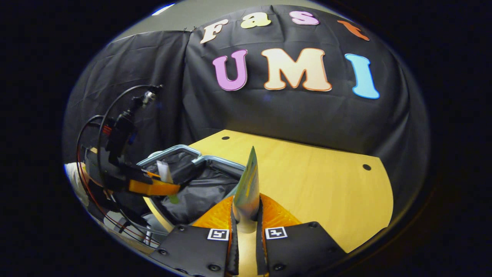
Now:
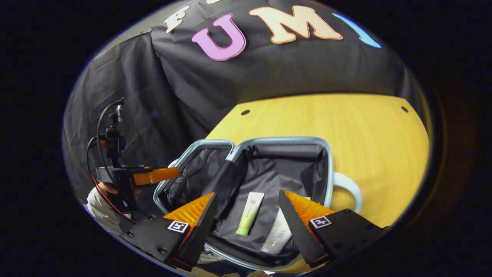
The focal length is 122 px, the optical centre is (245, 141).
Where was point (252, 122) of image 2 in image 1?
[224, 147]
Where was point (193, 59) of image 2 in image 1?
[207, 79]
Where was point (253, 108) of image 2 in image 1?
[232, 136]
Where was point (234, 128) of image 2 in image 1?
[210, 146]
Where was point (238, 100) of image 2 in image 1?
[226, 126]
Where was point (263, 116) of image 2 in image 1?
[235, 145]
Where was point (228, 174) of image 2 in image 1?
[187, 169]
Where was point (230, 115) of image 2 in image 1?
[214, 136]
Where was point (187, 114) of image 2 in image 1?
[184, 122]
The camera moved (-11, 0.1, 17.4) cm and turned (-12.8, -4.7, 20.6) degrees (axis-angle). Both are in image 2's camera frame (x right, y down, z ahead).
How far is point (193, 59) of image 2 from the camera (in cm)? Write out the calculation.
Same point in image 1: (207, 79)
Lens distortion: too large to triangulate
Estimated depth ≈ 54.0 cm
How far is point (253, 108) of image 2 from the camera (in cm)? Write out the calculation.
Same point in image 1: (232, 136)
Lens distortion: too large to triangulate
Estimated depth ≈ 67.2 cm
